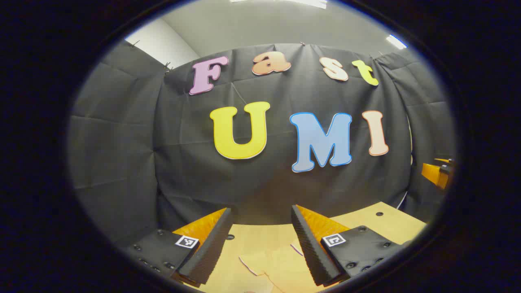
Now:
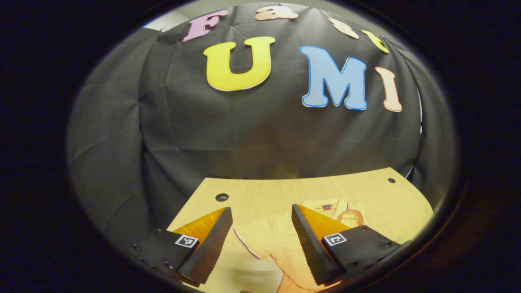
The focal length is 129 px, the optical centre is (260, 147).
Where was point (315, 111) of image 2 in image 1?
[303, 173]
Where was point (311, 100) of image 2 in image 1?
[299, 167]
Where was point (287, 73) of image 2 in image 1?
[280, 143]
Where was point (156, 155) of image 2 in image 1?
[171, 200]
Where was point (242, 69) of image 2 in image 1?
[243, 139]
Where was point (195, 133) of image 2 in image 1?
[207, 189]
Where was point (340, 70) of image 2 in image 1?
[326, 132]
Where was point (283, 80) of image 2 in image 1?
[276, 150]
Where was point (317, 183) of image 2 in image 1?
hidden
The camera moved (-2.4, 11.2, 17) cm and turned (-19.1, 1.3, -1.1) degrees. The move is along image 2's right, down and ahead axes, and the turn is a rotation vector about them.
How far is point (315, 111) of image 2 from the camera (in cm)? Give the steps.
Same point in image 1: (303, 173)
Lens distortion: too large to triangulate
Depth: about 48.5 cm
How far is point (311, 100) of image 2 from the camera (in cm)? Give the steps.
Same point in image 1: (299, 167)
Lens distortion: too large to triangulate
Depth: about 46.9 cm
